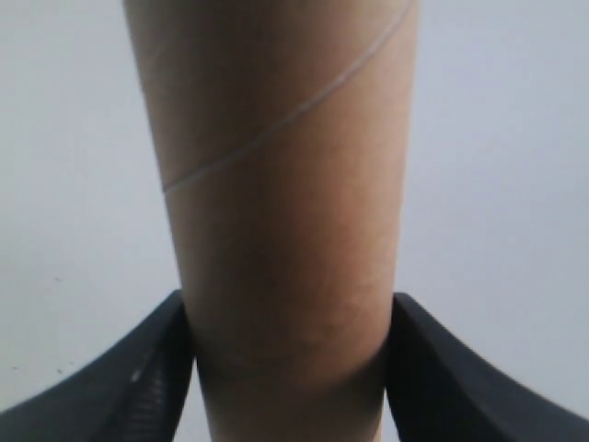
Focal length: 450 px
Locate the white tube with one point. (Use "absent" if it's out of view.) absent
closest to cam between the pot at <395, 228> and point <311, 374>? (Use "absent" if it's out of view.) absent
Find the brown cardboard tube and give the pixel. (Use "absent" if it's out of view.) <286, 212>
